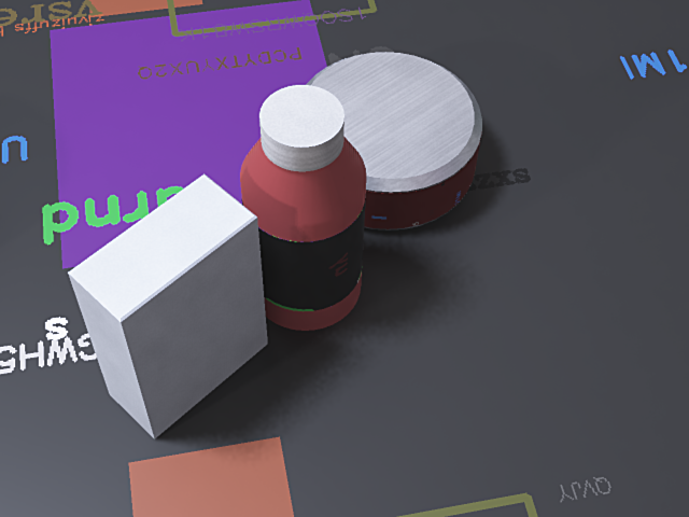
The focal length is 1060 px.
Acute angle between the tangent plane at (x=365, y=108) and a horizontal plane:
0°
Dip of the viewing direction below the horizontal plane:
54°
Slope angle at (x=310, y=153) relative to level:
90°
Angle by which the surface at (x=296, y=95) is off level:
0°
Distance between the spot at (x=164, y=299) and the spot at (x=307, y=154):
3 in
